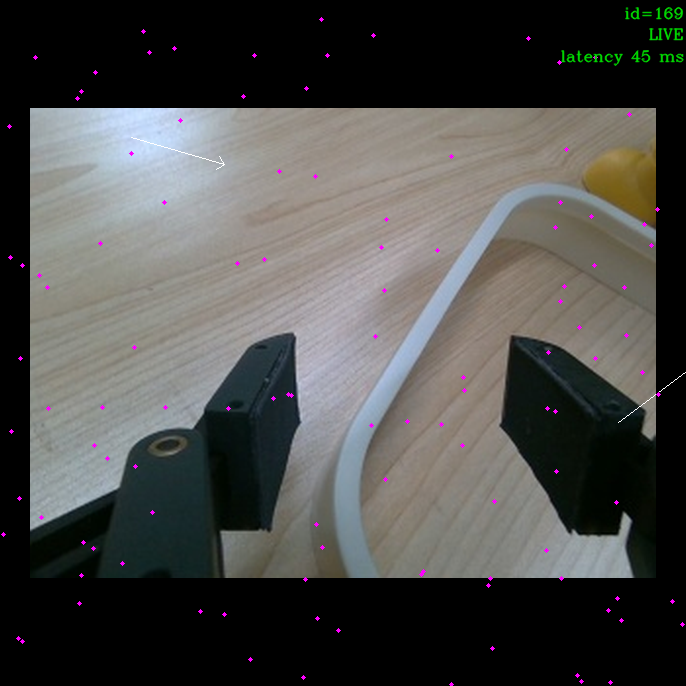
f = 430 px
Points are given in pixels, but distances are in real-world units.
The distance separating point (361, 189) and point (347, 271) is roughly 4.7 cm.
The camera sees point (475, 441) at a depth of 14.3 cm.
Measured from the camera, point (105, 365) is 13.5 cm away.
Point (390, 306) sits 16.3 cm from the camera.
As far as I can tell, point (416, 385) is 15.0 cm from the camera.
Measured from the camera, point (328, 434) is 13.6 cm away.
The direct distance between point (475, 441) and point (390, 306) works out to 5.8 cm.
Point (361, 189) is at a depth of 19.0 cm.
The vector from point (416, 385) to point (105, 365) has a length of 10.1 cm.
